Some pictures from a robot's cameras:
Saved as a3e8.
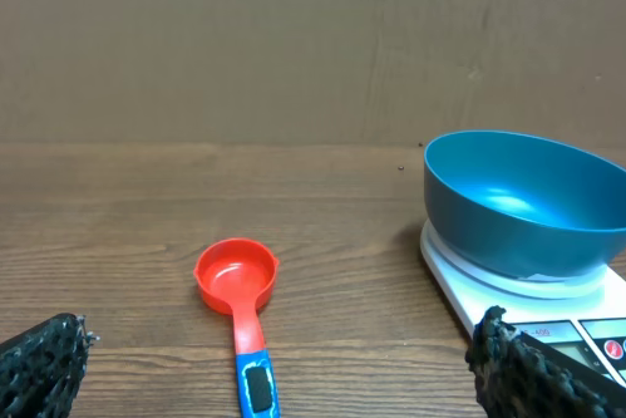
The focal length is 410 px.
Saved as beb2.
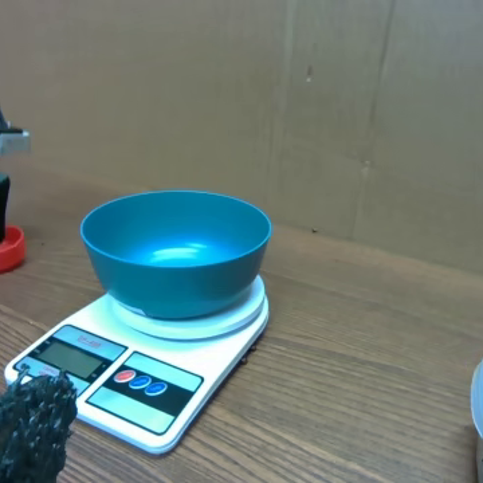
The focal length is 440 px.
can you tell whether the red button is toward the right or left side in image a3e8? right
